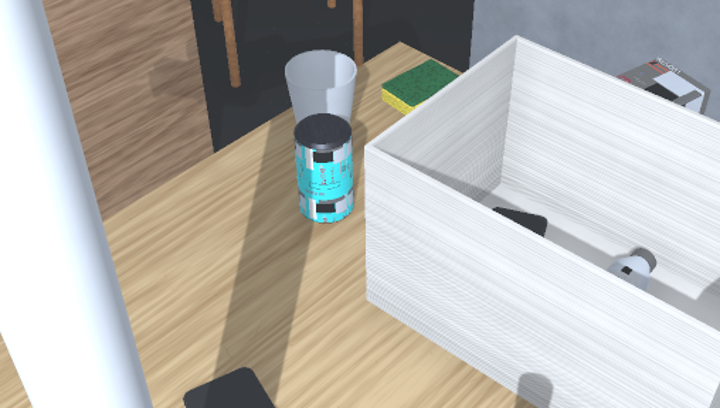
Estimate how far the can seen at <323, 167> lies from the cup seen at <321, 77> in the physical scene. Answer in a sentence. That's roughly 0.212 meters.
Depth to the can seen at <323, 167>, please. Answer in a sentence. I'd say 1.065 meters.
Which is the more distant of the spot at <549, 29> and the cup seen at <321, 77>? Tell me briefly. Looks like the spot at <549, 29>.
